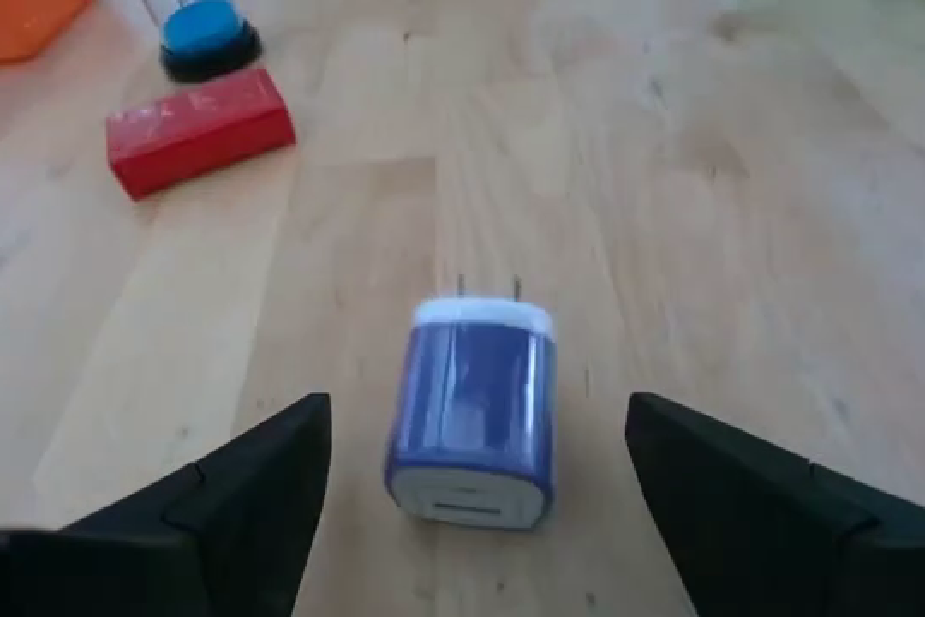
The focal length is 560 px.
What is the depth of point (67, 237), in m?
0.184
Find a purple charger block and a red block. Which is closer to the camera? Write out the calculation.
Purple charger block: at (471, 412), depth ~ 9.1 cm
Red block: at (199, 131), depth ~ 18.7 cm
Depths: 9.1 < 18.7
Closer to the camera: purple charger block
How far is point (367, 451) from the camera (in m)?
0.120
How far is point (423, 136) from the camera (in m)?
0.194
